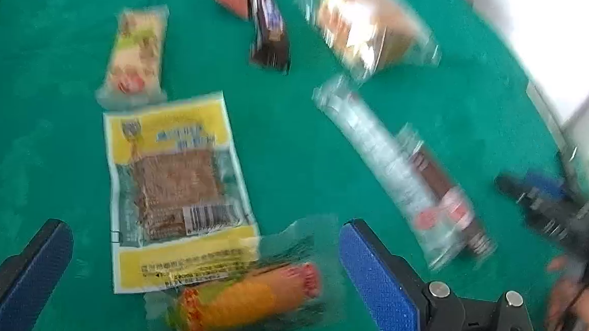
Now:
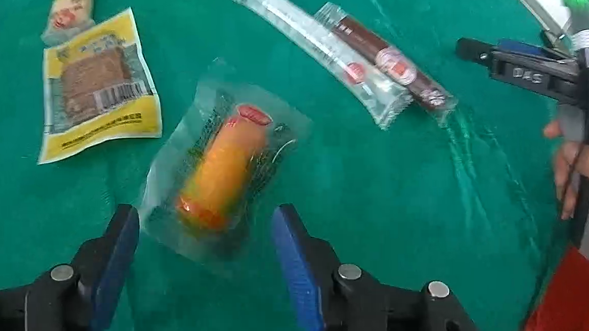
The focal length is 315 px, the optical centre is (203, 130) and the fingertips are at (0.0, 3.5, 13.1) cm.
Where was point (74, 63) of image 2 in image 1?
[152, 154]
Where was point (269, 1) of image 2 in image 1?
[356, 117]
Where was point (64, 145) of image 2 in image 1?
[144, 269]
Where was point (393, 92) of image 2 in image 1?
[451, 239]
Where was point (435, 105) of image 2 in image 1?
[480, 251]
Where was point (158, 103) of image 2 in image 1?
[257, 236]
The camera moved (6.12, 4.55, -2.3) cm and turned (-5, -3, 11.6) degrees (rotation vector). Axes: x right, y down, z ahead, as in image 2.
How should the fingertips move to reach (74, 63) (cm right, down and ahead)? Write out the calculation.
In image 1: (152, 154)
Lens distortion: too large to triangulate
Depth by eye ≈ 18.7 cm
Right of the camera ≈ -8.3 cm
Down from the camera ≈ -4.3 cm
From the fingertips = (right, down, depth) - fingertips = (-8.3, -4.3, 18.7) - (0.0, 3.5, 13.1) = (-8.3, -7.8, 5.6) cm
Is that point where the fingertips would close? no
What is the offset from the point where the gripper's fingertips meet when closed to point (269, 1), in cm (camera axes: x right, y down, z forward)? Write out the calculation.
In image 1: (356, 117)
Lens distortion: too large to triangulate
Depth by eye ≈ 20.7 cm
Right of the camera ≈ 4.7 cm
Down from the camera ≈ -9.1 cm
From the fingertips = (right, down, depth) - fingertips = (4.7, -9.1, 20.7) - (0.0, 3.5, 13.1) = (4.7, -12.6, 7.6) cm
Is that point where the fingertips would close? no
